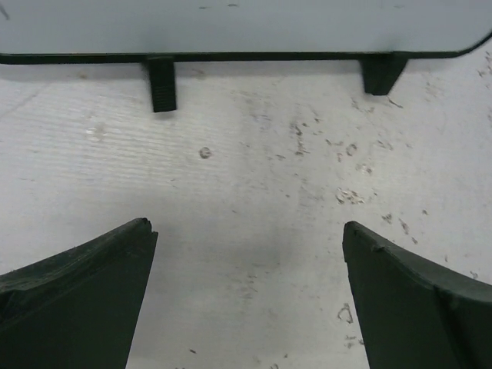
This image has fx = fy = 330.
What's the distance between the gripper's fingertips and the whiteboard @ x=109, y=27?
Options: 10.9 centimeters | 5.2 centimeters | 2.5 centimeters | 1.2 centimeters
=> 10.9 centimeters
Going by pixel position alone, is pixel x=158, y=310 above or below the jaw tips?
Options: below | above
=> below
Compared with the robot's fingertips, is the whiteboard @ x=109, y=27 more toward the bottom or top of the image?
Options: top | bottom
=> top
